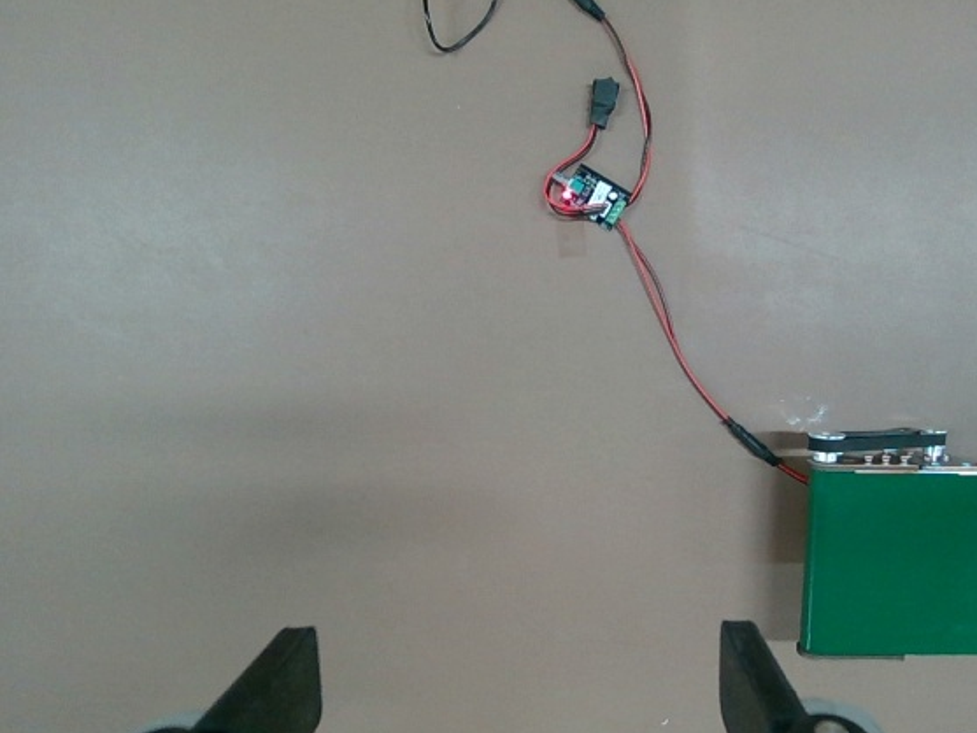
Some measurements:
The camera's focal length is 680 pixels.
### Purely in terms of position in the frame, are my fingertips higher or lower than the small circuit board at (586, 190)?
lower

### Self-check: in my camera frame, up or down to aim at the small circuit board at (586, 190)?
up

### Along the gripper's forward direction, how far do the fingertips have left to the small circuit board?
40.6 cm

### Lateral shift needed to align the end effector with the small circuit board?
2.6 cm to the right

